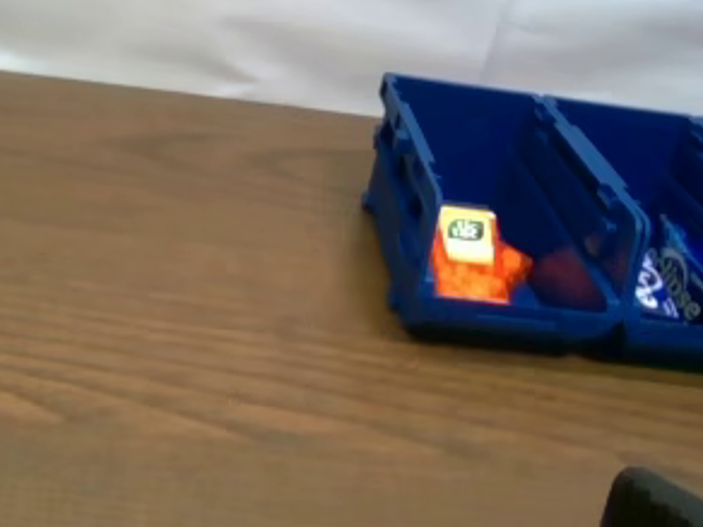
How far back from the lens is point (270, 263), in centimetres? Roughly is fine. 44
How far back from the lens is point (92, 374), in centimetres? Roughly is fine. 34
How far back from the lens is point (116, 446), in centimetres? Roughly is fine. 31
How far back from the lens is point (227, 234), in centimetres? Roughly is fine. 45
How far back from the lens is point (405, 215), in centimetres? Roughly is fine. 42
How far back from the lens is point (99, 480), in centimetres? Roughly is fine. 29
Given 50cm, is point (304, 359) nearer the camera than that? Yes
